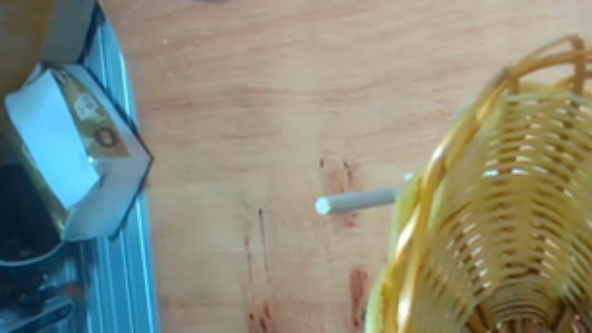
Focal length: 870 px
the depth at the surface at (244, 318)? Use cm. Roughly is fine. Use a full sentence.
The surface at (244, 318) is at a depth of 61 cm.
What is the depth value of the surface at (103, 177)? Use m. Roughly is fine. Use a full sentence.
The surface at (103, 177) sits 0.64 m from the camera.
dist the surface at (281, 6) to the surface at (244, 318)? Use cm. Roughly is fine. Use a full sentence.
A straight line from the surface at (281, 6) to the surface at (244, 318) would be 21 cm long.
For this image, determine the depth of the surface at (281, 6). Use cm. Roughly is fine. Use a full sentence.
Looking through the camera, the surface at (281, 6) is about 57 cm away.
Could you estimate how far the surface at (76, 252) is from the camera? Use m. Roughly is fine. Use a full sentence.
Relative to the camera, the surface at (76, 252) sits at a depth of 0.75 m.
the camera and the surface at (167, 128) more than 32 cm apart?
Yes
